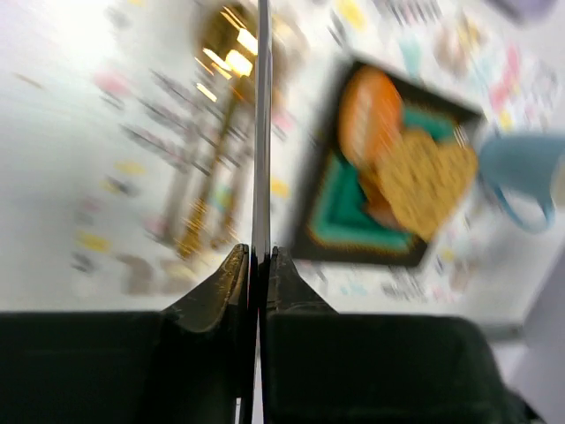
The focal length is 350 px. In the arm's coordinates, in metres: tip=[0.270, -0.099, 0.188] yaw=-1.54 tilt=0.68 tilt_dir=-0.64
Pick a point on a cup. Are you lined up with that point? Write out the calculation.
Cup: at (523, 163)
Spot straight below the gripper: (179, 168)
Error right in the image ≈ 0.378 m
Error up in the image ≈ -0.020 m
Image right, in the arm's axes = (cos(yaw), sin(yaw)) = (cos(-1.54), sin(-1.54)) = (0.031, -1.000)
Image up, in the arm's axes = (-sin(yaw), cos(yaw)) = (1.000, 0.031)
Move = error right · image right + error up · image up = 0.378 · (0.031, -1.000) + (-0.020) · (1.000, 0.031) = (-0.008, -0.379) m
Goal = tip + move = (0.270, -0.099) + (-0.008, -0.379) = (0.262, -0.478) m
Distance to move = √((-0.008)² + (-0.379)²) = 0.379 m
Lined up (within 0.02 m)? 0.379 ≥ 0.02, so no
